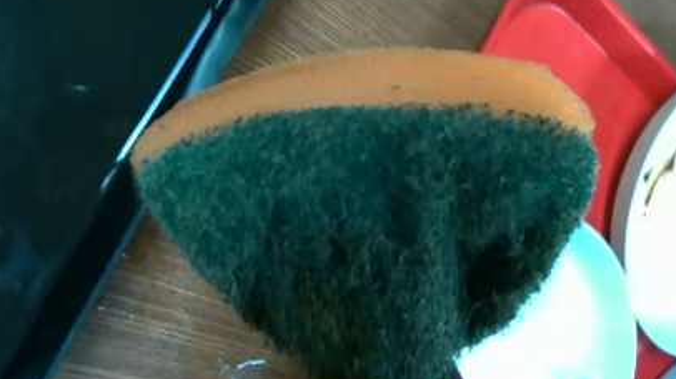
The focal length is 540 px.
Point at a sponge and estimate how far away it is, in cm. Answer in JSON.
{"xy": [367, 180], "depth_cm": 6.2}
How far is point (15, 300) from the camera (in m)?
0.177
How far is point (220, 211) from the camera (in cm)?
6.6
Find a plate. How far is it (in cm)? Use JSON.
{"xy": [548, 371], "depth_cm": 29.6}
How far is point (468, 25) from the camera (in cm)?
26.0
